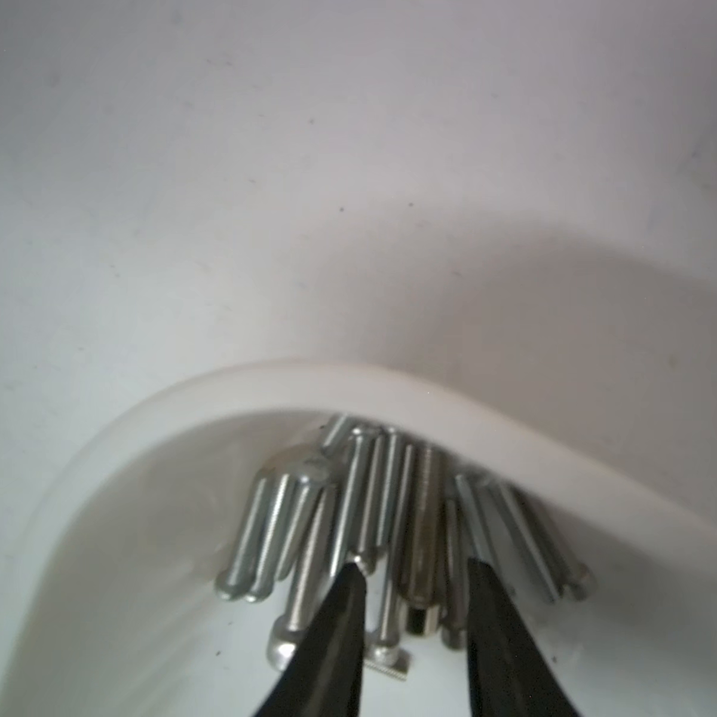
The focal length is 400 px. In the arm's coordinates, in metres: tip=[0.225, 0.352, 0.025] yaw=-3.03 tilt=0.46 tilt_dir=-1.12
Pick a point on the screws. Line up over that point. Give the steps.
Screws: at (371, 496)
Spot straight below the gripper: (411, 568)
Gap right in the image ≈ -0.011 m
Gap up in the image ≈ 0.017 m
Image right, in the arm's axes = (cos(yaw), sin(yaw)) = (cos(-3.03), sin(-3.03)) = (-0.994, -0.111)
Image up, in the arm's axes = (-sin(yaw), cos(yaw)) = (0.111, -0.994)
Move = gap right * image right + gap up * image up = -0.011 * (-0.994, -0.111) + 0.017 * (0.111, -0.994) = (0.013, -0.016) m
Target = tip + move = (0.225, 0.352) + (0.013, -0.016) = (0.238, 0.336) m
Length of the move = sqrt(0.013^2 + (-0.016)^2) = 0.021 m
Lined up before moving (within 0.02 m)? 0.021 >= 0.02, so no
